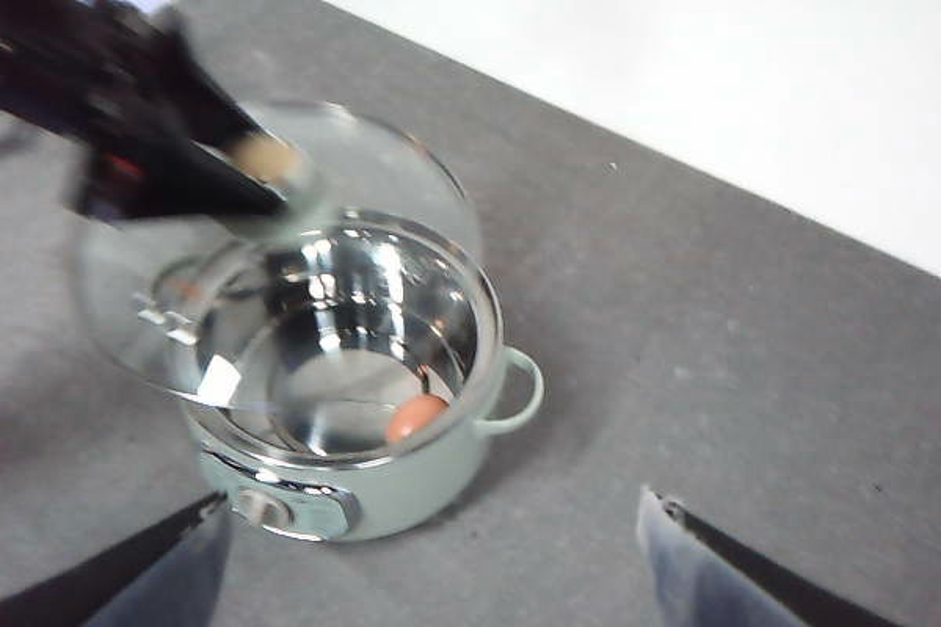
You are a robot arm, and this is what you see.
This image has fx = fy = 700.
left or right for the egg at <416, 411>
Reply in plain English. Left, that's it.
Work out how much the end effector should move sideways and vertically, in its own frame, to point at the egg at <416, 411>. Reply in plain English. Shift 25 mm left and 139 mm down.
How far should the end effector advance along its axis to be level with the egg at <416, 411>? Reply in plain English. About 354 mm, forward only.
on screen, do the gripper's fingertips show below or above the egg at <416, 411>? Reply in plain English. The gripper's fingertips appear below the egg at <416, 411> in the 2D image.
